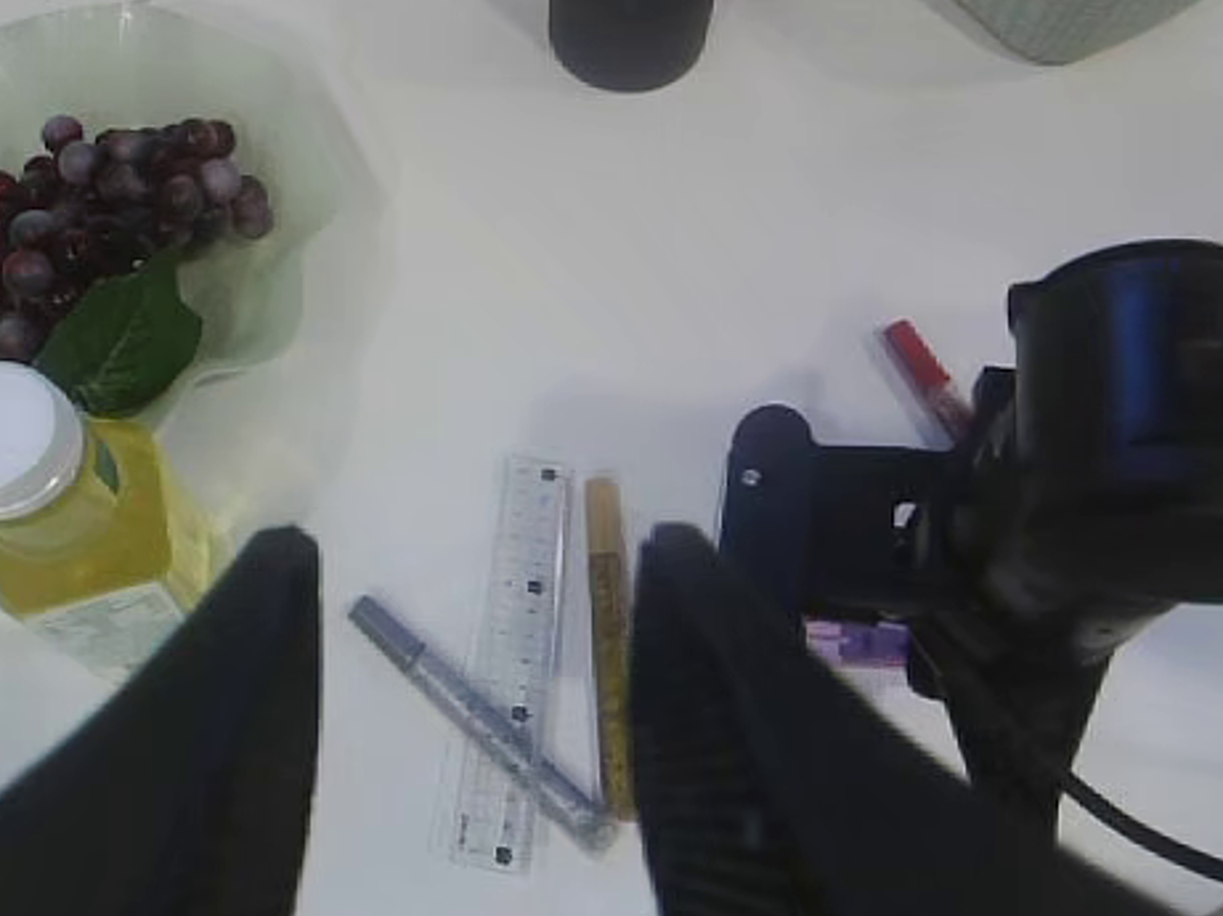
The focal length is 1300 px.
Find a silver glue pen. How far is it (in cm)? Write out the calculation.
Pixel: (476, 723)
Edges: (356, 599), (606, 840)
Size in pixels = √((606 - 356)² + (840 - 599)²) = 347 px
Real size ≈ 13.0 cm
Depth = focal length × real size / size in pixels = 1300 × 13.0 / 347 = 48.7 cm
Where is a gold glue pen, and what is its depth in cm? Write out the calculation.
Pixel: (608, 646)
Edges: (602, 476), (620, 818)
Size in pixels = √((620 - 602)² + (818 - 476)²) = 342 px
Real size ≈ 13.1 cm
Depth = focal length × real size / size in pixels = 1300 × 13.1 / 342 = 49.8 cm
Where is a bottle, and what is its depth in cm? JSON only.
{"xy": [67, 516], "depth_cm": 37.9}
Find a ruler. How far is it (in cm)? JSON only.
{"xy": [510, 646], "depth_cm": 51.8}
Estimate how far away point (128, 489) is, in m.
0.414
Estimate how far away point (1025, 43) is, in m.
0.628
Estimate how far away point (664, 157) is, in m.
0.622
